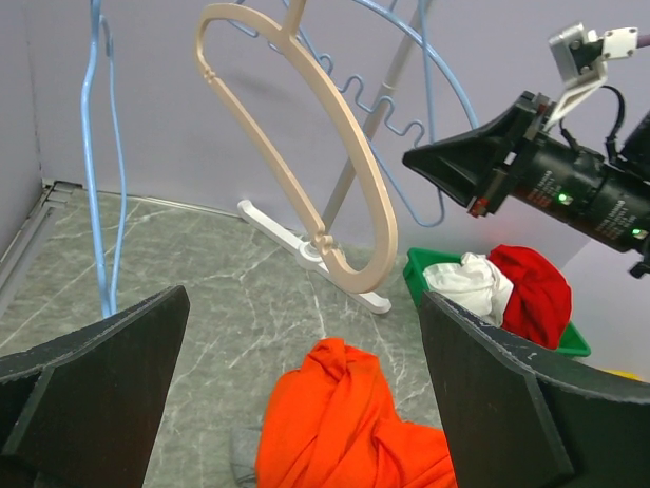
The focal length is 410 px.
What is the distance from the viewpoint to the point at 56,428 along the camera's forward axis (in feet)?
0.246

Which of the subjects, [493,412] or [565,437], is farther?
[493,412]

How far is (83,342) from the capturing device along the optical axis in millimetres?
91

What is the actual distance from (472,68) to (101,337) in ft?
2.485

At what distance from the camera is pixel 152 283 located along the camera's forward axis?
0.669 m

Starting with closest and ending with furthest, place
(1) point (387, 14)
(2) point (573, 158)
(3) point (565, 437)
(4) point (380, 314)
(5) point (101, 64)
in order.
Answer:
1. (3) point (565, 437)
2. (2) point (573, 158)
3. (1) point (387, 14)
4. (5) point (101, 64)
5. (4) point (380, 314)

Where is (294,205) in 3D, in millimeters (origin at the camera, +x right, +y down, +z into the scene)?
(-26, -33, 356)

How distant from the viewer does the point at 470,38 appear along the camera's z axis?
676 millimetres

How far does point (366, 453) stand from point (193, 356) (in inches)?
10.99

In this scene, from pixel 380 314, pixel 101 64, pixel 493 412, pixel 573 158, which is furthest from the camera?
pixel 380 314

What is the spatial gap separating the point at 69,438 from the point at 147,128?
2.446 feet

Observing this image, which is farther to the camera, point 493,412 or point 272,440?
point 272,440

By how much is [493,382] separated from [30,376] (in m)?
0.088

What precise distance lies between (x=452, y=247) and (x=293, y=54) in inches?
29.02

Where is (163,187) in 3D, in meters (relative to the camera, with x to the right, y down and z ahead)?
(-0.322, -0.112, 0.815)

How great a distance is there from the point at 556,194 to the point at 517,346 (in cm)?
29.1

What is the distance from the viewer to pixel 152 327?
0.118 meters

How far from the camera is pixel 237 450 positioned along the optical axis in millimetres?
518

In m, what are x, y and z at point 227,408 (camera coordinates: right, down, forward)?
(-0.135, 0.227, 0.564)

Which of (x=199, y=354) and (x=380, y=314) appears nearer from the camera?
(x=199, y=354)

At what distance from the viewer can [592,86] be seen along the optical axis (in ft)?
0.990

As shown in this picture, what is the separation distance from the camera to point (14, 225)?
666 millimetres

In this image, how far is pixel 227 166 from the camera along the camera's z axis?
31.77 inches
